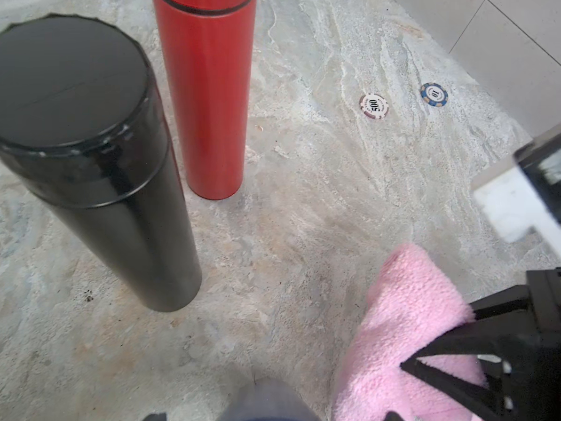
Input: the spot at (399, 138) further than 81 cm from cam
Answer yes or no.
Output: no
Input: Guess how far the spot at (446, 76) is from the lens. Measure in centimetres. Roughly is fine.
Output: 50
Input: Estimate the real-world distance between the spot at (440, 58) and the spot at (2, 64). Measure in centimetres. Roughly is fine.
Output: 56
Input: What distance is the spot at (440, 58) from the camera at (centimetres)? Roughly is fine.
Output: 52
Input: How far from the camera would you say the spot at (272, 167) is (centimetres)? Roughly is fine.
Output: 38
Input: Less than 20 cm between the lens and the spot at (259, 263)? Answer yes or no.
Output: no
